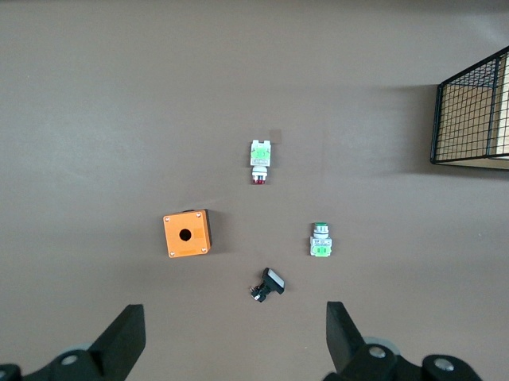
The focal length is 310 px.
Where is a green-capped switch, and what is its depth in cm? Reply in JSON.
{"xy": [320, 240], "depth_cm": 58.9}
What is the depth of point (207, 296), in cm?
62.2
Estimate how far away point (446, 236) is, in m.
0.614
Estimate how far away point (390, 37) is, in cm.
59.7
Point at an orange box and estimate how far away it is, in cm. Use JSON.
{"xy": [186, 228], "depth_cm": 55.5}
